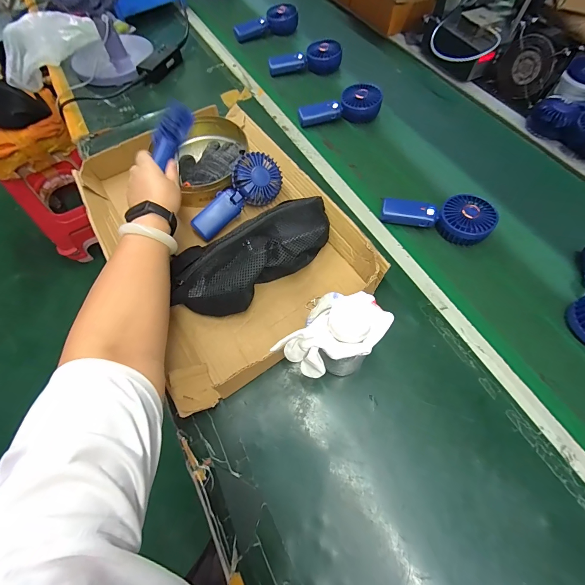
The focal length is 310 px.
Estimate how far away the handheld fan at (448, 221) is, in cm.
53.3
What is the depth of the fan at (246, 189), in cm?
53.9
